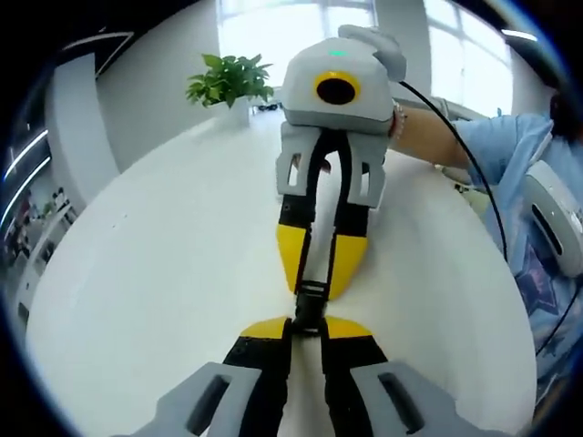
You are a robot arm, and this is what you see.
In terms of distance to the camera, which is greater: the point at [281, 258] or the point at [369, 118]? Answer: the point at [281, 258]
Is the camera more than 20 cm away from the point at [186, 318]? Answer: no
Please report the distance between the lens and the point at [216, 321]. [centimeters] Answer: around 12.8 cm
